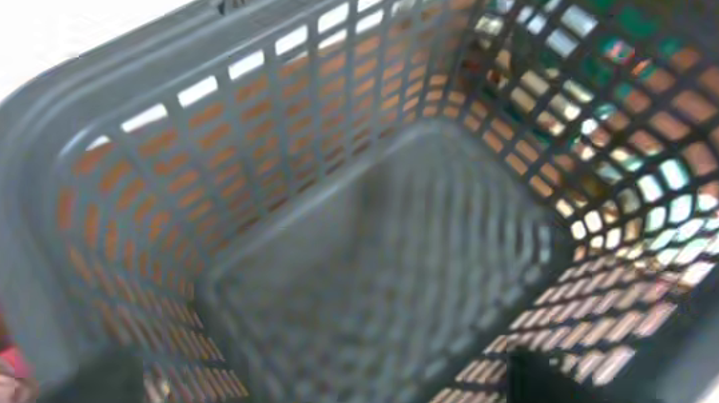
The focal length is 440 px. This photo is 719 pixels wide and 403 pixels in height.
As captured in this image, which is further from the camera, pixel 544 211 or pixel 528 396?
pixel 544 211

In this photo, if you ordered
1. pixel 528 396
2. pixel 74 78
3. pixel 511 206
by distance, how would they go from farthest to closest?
pixel 511 206 → pixel 74 78 → pixel 528 396

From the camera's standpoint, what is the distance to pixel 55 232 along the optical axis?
21.7 cm

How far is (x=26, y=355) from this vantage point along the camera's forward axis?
0.520 feet

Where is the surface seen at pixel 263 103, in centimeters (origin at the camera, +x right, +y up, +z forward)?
(-7.1, 7.2, 31.9)

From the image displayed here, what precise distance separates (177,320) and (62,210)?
0.13 m

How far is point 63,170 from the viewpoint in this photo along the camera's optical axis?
23.6cm

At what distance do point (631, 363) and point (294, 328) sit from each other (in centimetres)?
28.7

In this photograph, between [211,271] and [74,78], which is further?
[211,271]

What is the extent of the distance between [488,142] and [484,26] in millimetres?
139

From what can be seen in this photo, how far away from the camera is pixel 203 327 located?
15.50 inches

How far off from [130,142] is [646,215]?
40.7 centimetres

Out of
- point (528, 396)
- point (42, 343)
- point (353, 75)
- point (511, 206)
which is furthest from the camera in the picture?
point (511, 206)

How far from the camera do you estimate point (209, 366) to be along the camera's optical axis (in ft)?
1.06

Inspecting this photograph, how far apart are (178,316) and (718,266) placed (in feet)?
1.14

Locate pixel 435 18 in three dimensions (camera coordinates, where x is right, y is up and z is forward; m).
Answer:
(0.062, 0.153, 0.367)

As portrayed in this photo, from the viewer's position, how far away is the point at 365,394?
391mm

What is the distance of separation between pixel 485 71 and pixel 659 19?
155mm

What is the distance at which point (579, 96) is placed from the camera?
37.9cm

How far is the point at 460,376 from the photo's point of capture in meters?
0.39

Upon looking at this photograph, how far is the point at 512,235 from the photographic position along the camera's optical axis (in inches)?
18.70

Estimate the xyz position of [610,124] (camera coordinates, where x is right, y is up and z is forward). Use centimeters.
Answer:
(20.9, 6.4, 37.3)

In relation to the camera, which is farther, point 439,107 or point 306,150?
point 439,107
